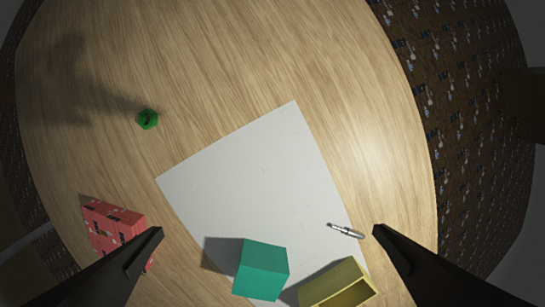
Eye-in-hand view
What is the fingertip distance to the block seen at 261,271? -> 17.5 cm
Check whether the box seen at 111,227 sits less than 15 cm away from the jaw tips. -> No
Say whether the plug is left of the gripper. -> No
